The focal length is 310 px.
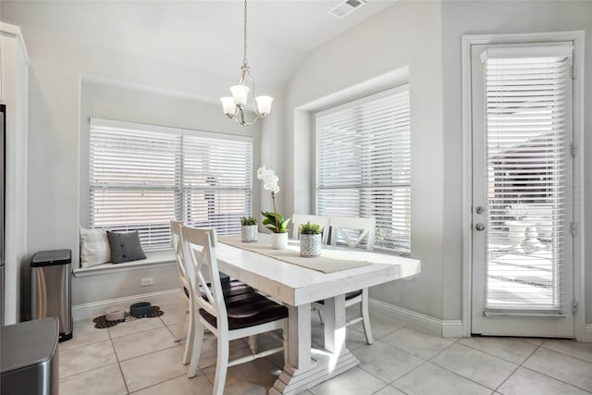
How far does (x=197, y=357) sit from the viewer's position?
6.65ft

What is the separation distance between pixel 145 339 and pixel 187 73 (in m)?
2.87

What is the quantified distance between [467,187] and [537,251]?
726 mm

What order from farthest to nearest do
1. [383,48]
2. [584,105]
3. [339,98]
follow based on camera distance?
[339,98]
[383,48]
[584,105]

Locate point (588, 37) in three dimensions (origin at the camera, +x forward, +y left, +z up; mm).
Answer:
(2426, -2290, 1252)

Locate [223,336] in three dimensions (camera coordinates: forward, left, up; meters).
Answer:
(1.75, 0.41, -0.78)

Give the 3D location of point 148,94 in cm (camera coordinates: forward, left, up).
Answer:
(368, 175, 122)

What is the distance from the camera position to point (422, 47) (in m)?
2.76

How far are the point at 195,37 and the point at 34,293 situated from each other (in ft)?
9.39

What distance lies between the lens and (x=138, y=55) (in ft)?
11.0

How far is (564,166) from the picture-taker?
2453 millimetres

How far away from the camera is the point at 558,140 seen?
246 cm

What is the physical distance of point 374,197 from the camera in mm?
3549

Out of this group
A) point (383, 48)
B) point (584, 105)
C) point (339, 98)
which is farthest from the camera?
point (339, 98)

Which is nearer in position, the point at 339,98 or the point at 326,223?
the point at 326,223

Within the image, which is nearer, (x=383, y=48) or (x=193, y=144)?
(x=383, y=48)

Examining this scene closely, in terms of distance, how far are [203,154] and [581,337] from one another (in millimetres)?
4213

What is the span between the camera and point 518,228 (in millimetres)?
2512

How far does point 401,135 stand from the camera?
322cm

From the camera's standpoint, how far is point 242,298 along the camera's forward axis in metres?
2.15

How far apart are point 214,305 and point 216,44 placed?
296 cm

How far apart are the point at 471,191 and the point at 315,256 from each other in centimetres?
147
